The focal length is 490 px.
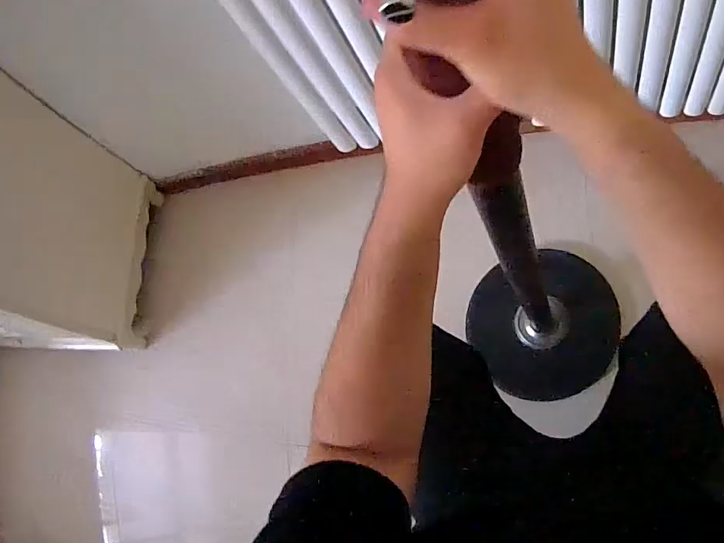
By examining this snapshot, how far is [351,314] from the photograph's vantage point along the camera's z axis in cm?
36.3

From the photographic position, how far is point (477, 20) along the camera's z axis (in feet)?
0.643

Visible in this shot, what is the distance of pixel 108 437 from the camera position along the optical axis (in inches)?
102.59

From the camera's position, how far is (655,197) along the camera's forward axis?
0.721 feet

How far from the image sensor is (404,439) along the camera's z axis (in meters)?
0.380

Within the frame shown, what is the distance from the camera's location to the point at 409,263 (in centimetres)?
33.1

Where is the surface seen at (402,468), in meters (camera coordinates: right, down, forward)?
(0.026, 0.164, 0.384)

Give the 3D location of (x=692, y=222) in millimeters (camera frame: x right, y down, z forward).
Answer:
(176, -26, 218)

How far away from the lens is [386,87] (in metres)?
0.279

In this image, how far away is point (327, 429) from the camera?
1.280ft

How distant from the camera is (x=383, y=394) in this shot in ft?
1.205
